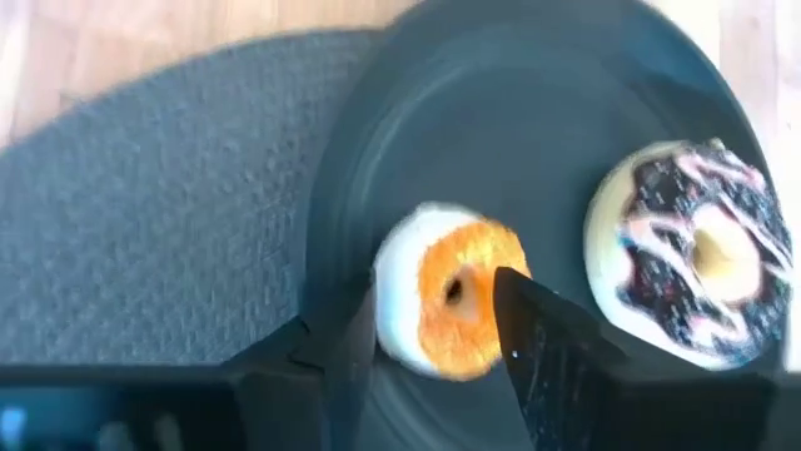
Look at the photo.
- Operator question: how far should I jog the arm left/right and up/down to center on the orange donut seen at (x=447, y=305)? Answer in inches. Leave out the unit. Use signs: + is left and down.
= (-0.1, 0.3)
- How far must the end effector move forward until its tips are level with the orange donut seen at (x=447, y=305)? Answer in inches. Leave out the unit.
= 0.2
